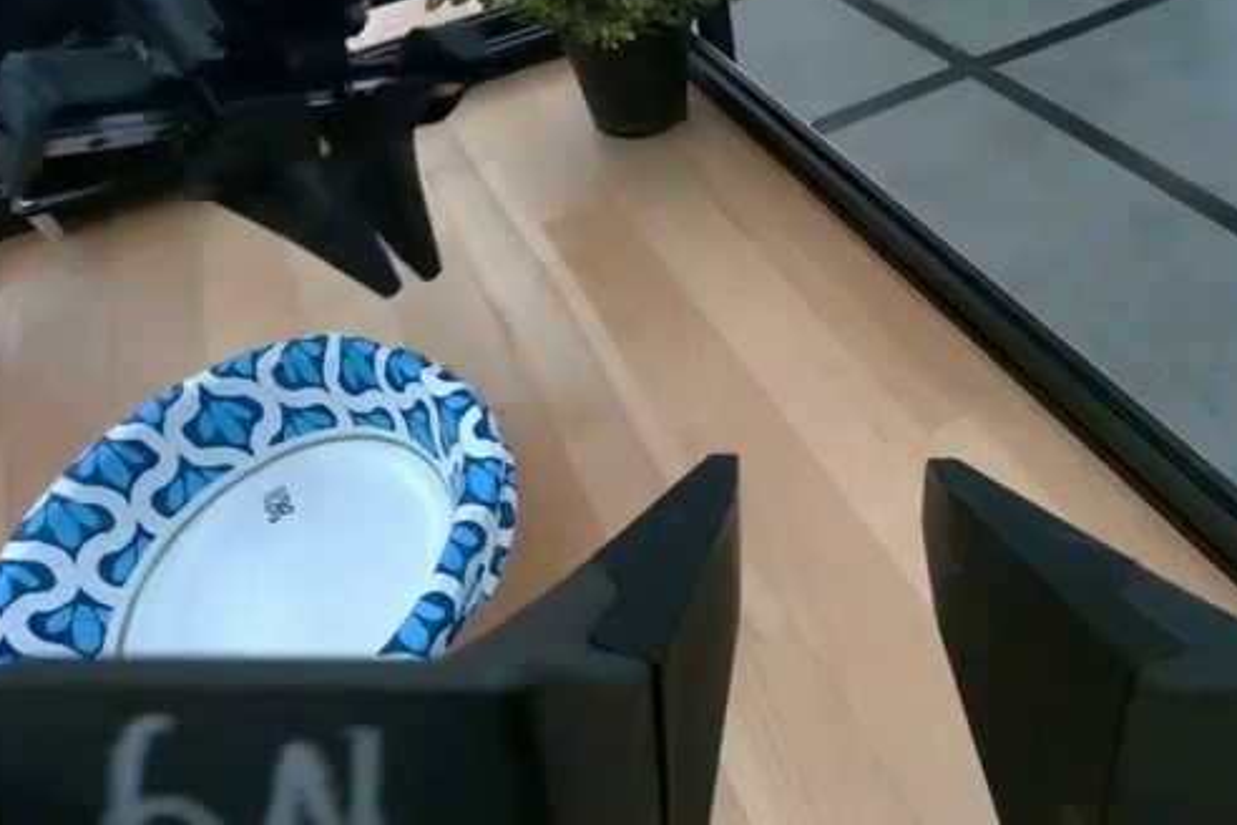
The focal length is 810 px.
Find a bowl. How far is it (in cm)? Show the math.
Position in the image: (257, 537)
Edge pixels: (31, 507), (513, 492)
Size in the image = sqrt((513 - 31)^2 + (507 - 492)^2) = 482 px
Real size: about 18.3 cm
Depth = focal length * real size / size in the image = 810 * 18.3 / 482 = 30.8 cm
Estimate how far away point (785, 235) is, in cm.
46.1
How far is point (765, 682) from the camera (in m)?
0.290
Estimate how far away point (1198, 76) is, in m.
2.159
